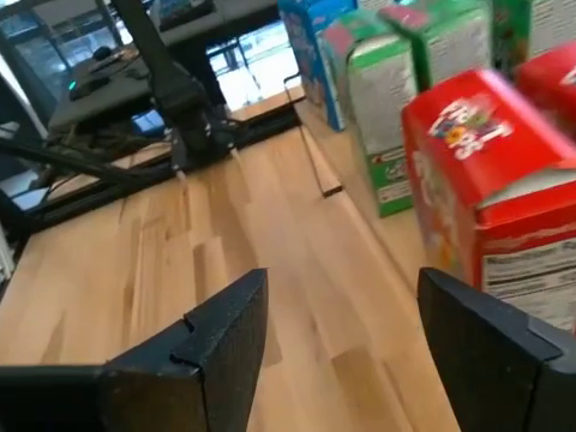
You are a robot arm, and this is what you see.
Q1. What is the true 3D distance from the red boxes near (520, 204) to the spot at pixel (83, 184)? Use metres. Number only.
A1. 0.882

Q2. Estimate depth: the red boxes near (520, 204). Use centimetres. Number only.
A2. 10.2

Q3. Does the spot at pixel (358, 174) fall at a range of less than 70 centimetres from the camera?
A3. Yes

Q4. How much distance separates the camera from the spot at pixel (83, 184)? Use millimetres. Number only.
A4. 833

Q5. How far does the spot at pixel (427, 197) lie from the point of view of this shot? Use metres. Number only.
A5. 0.156

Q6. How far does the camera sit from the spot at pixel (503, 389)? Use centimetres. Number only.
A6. 6.4

